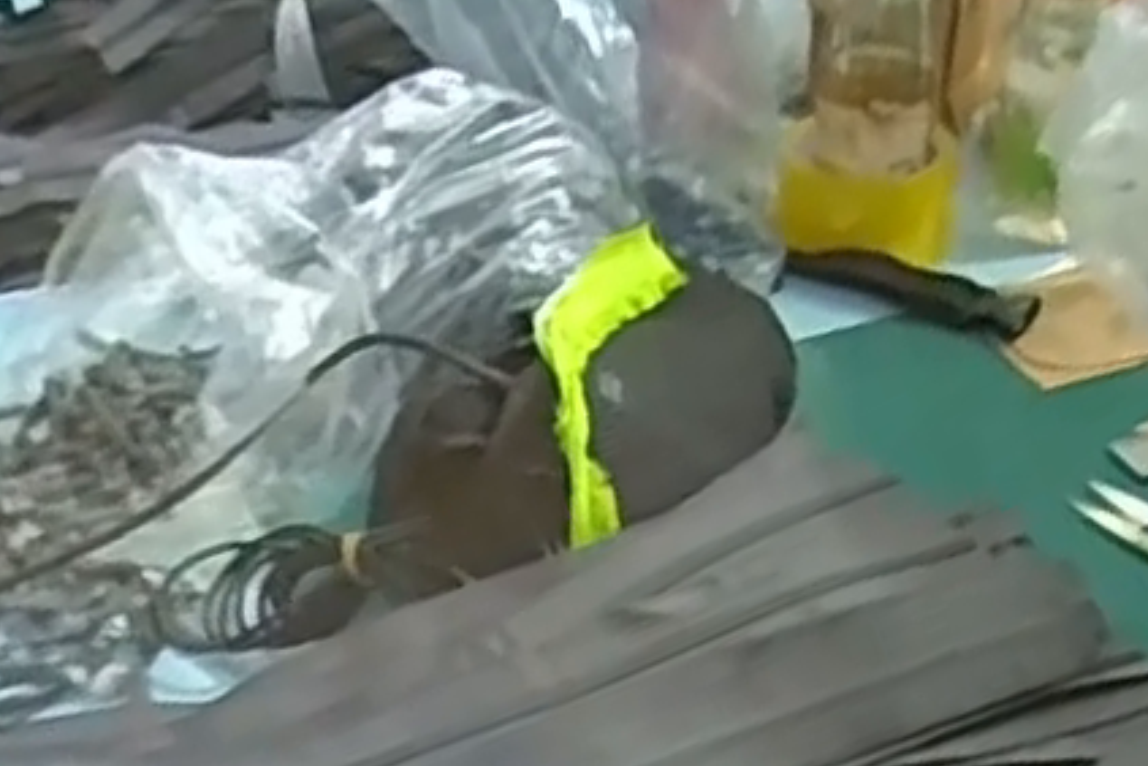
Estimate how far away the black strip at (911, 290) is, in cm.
90.3
